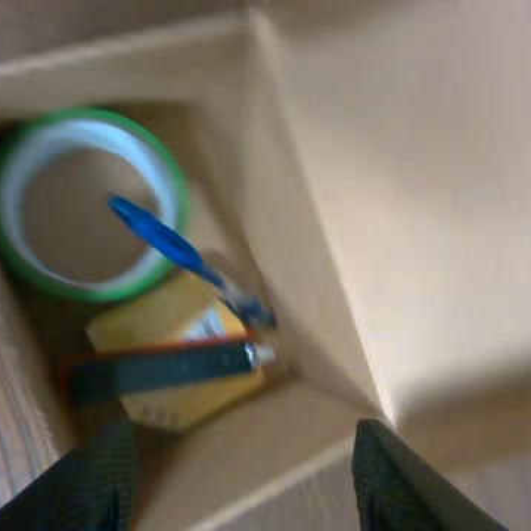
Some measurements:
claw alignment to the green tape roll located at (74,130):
0.085 m left, 0.034 m up
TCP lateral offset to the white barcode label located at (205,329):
0.023 m left
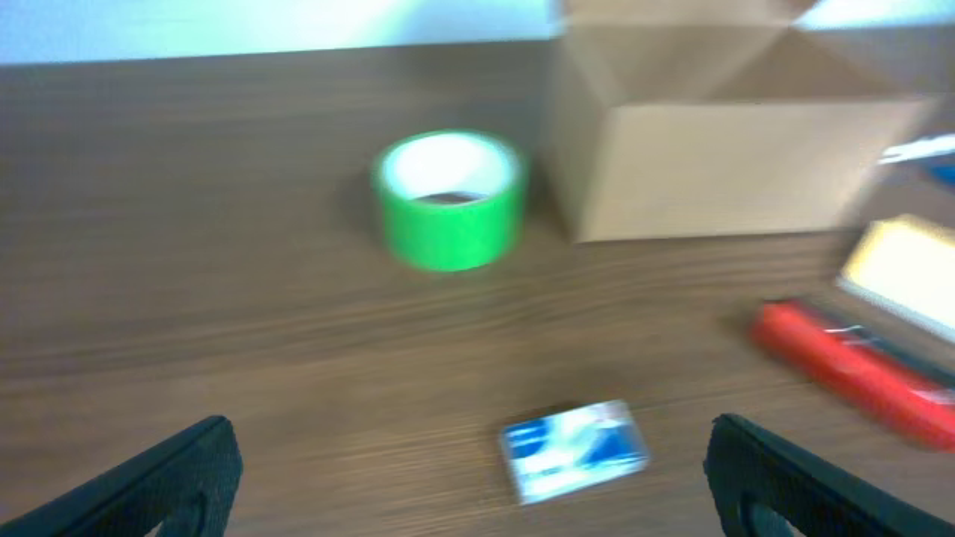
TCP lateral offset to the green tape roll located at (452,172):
0.019 m left
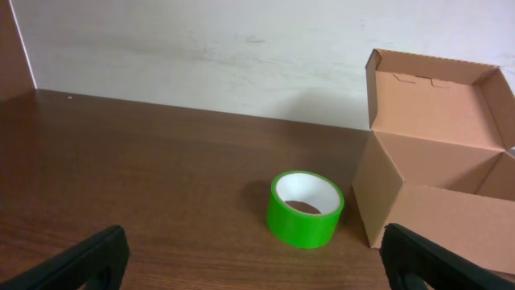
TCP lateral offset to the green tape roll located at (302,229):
0.051 m right
